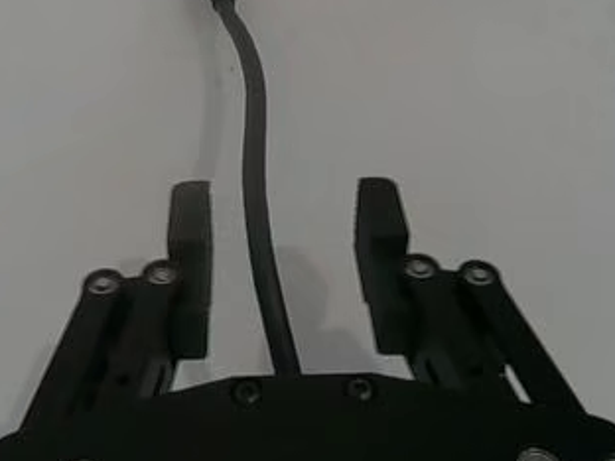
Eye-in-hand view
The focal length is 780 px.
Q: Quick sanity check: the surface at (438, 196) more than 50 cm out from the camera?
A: no
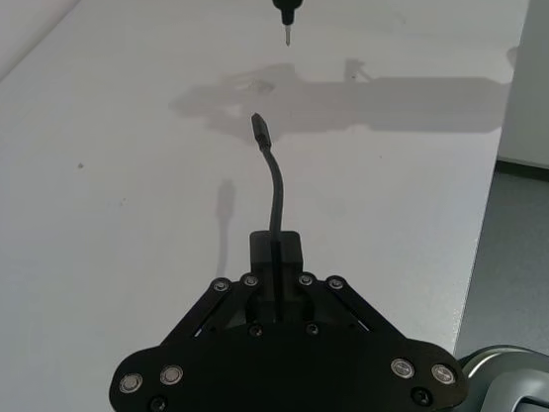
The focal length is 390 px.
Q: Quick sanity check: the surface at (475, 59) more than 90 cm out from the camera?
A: no
